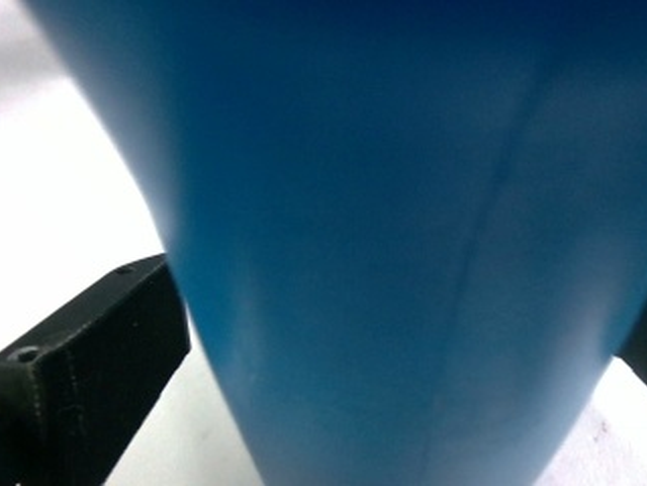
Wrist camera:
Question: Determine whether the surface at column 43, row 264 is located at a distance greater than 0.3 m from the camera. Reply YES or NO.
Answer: NO

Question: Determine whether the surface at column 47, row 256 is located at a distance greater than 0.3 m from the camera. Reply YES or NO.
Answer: NO

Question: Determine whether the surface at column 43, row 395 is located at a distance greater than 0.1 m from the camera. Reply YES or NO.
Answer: NO

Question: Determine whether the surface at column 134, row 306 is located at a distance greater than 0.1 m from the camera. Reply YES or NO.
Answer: NO

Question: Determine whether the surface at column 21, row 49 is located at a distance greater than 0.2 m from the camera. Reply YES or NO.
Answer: YES

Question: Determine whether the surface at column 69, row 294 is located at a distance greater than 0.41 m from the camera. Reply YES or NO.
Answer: NO

